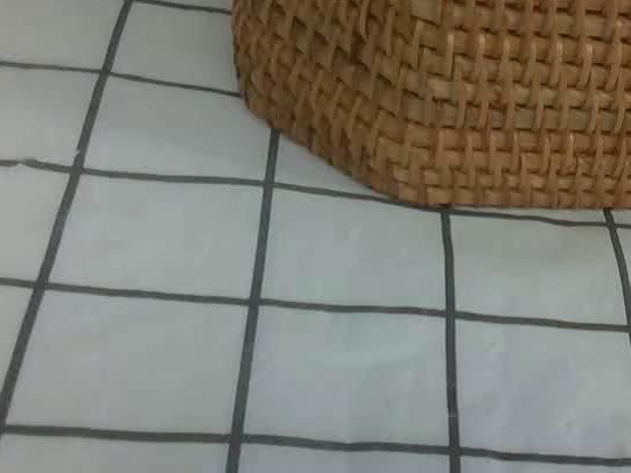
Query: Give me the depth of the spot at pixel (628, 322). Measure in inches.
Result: 10.4 inches
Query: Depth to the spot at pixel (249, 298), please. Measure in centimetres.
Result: 25.8 centimetres
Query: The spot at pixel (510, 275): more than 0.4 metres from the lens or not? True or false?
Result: false
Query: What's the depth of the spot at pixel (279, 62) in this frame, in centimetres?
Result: 28.6 centimetres
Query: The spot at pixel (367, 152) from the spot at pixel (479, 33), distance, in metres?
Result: 0.047 metres
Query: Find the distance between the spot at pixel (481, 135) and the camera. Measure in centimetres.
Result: 26.7 centimetres
